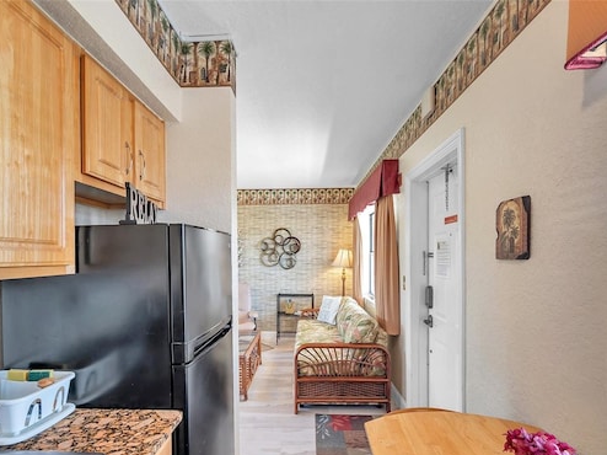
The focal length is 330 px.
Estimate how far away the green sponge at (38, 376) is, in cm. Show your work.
Endpoints: (26, 375), (53, 376)
Actual size ≈ 9.6 cm
Size in pixels = √((53 − 26)² + (376 − 375)²) = 27 px
Distance = focal length × actual size / size in pixels = 330 × 9.6 / 27 = 117.3 cm
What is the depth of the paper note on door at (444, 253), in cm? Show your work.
Endpoints: (443, 234), (443, 277)
Actual size ≈ 31.4 cm
Size in pixels = 277 − 234 = 43 px
Distance = focal length × actual size / size in pixels = 330 × 31.4 / 43 = 241.0 cm
